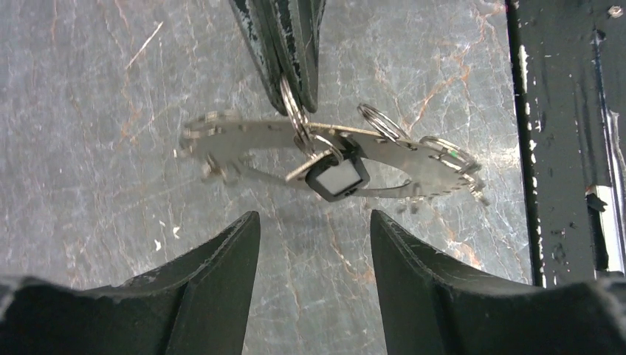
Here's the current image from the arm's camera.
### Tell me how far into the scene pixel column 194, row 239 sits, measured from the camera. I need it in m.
0.321 m from the camera.

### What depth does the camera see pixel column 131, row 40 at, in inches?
Somewhere near 14.7 in.

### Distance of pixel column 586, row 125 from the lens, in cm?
Depth: 27.5 cm.

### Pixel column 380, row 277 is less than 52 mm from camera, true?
no

